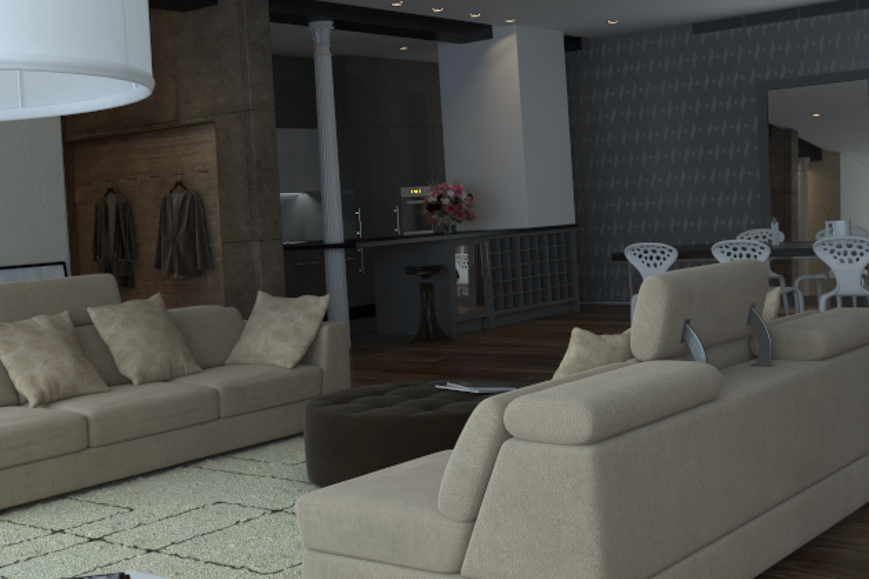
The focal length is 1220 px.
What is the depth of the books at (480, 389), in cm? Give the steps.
Opposite edges: (434, 385), (512, 390)
Actual size ≈ 34.8 cm
Size in the image = √((512 - 434)² + (390 - 385)²) = 78 px
Depth = focal length × actual size / size in the image = 1220 × 34.8 / 78 = 544.3 cm
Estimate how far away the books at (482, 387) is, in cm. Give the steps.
Opposite edges: (438, 386), (514, 388)
Actual size ≈ 34.1 cm
Size in the image = √((514 - 438)² + (388 - 386)²) = 76 px
Depth = focal length × actual size / size in the image = 1220 × 34.1 / 76 = 547.4 cm
